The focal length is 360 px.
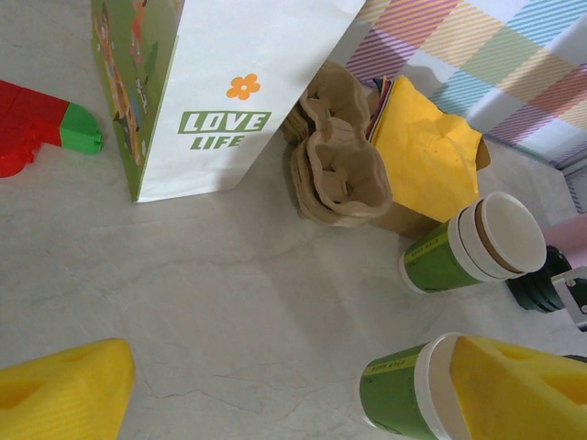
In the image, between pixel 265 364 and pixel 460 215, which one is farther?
pixel 460 215

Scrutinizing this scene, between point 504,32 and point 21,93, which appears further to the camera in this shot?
point 504,32

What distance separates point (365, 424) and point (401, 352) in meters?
0.096

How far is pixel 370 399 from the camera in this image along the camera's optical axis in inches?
13.26

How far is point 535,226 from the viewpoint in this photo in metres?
0.381

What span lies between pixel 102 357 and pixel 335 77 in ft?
1.473

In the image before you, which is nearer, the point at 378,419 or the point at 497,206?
the point at 378,419

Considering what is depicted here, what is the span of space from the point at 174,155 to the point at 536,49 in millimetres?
599

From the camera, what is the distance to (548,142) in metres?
0.763

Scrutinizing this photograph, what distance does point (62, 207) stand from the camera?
0.324 metres

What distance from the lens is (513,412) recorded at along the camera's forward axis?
6.9 centimetres

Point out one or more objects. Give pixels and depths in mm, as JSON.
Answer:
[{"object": "held cup", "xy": [399, 394], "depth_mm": 294}]

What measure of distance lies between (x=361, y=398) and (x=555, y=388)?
32.0 centimetres

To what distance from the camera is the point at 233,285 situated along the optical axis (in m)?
0.364

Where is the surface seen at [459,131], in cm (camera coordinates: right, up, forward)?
(26.6, 13.9, 55.5)

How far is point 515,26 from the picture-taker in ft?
1.743

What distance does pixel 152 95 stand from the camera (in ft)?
0.804

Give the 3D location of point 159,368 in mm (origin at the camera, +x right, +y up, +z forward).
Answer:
(-110, -126, 305)
